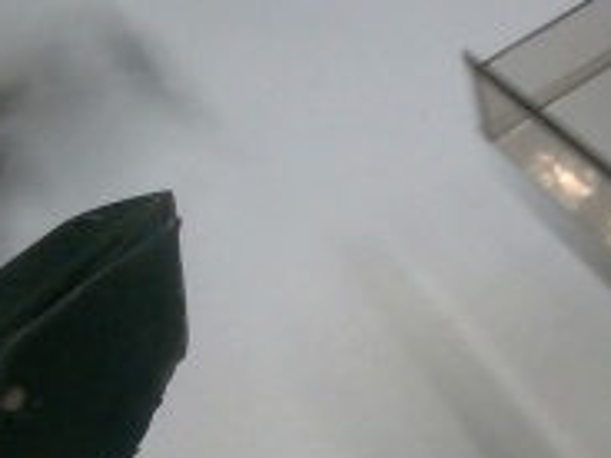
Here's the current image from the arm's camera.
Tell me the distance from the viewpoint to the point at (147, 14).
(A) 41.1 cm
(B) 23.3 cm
(A) 41.1 cm
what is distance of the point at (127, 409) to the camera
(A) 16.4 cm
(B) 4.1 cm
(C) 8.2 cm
(C) 8.2 cm
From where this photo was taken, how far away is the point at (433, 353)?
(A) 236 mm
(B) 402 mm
(A) 236 mm
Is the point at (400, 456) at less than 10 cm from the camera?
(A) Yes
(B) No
(B) No
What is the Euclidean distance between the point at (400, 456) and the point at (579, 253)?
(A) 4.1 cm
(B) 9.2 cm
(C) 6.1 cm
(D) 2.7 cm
(B) 9.2 cm
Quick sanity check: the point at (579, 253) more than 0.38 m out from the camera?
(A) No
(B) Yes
(A) No
